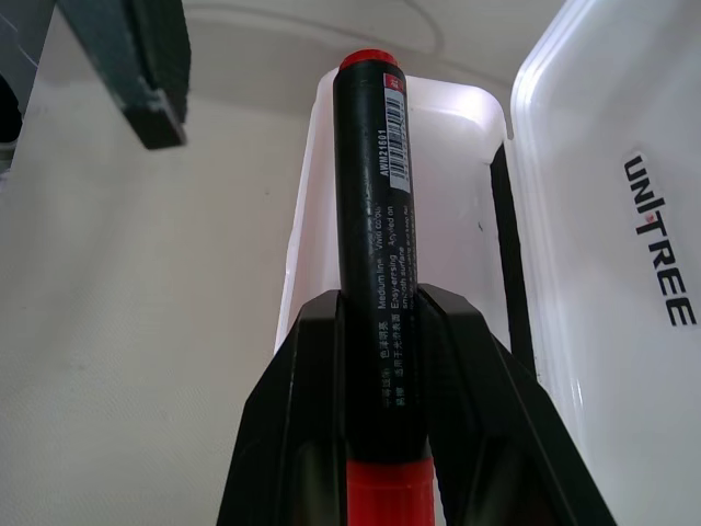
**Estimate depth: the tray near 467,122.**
From where the picture was taken, the tray near 467,122 is about 0.20 m away.

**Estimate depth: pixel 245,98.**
From where the picture was taken, pixel 245,98 is about 0.21 m away.

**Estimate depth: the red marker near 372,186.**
From where the picture was taken, the red marker near 372,186 is about 0.09 m away.

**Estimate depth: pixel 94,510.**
From where the picture was taken, pixel 94,510 is about 0.13 m away.

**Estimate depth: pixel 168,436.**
From where the picture was taken, pixel 168,436 is about 0.14 m away.

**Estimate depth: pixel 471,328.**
From where the picture was taken, pixel 471,328 is about 0.07 m away.

